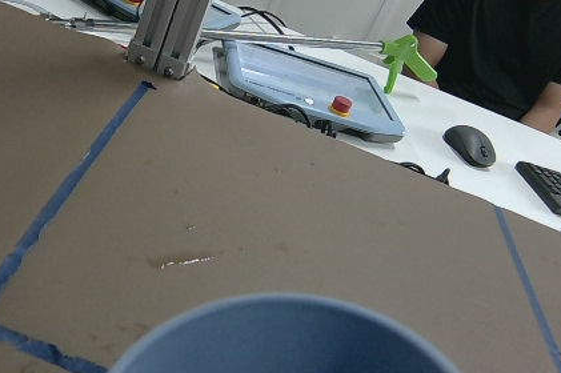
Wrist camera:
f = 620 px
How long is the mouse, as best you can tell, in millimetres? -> 90 millimeters
